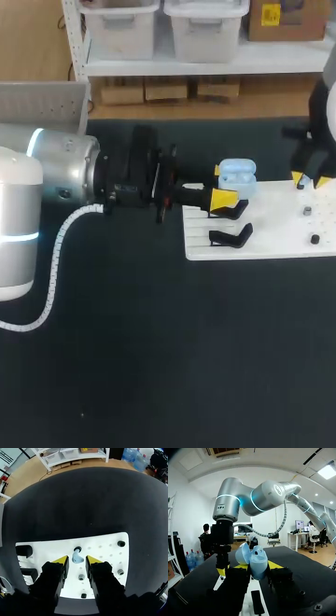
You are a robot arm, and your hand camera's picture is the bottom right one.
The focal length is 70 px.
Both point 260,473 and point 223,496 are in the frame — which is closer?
point 223,496

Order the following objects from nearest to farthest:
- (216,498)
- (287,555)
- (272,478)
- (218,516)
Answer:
(218,516)
(287,555)
(272,478)
(216,498)

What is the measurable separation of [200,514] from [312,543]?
4.46m

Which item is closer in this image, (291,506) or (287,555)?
(287,555)

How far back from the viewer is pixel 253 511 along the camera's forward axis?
263 mm

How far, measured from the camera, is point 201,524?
2.29m

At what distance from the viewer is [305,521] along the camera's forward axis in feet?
8.96

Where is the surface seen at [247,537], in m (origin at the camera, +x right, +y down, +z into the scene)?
(-0.142, 0.174, 2.371)

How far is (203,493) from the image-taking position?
7.249ft

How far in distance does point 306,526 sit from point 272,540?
63.14 inches

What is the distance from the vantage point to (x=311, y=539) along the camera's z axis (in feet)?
5.95

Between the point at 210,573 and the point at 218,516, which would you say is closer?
the point at 218,516

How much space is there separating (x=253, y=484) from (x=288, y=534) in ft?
7.68

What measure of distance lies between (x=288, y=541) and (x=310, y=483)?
2.44 meters

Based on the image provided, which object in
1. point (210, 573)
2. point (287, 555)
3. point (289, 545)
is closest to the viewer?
point (210, 573)

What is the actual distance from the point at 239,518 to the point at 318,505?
458.3cm

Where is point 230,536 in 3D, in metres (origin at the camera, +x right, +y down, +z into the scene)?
(-0.070, 0.016, 0.232)

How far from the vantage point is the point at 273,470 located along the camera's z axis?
1417mm

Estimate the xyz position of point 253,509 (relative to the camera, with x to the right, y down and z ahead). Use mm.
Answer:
(4, -80, 252)

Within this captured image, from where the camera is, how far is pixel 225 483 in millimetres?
230

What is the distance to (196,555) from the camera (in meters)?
1.39

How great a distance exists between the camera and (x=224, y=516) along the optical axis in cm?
21.6

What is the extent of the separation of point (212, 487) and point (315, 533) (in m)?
3.83
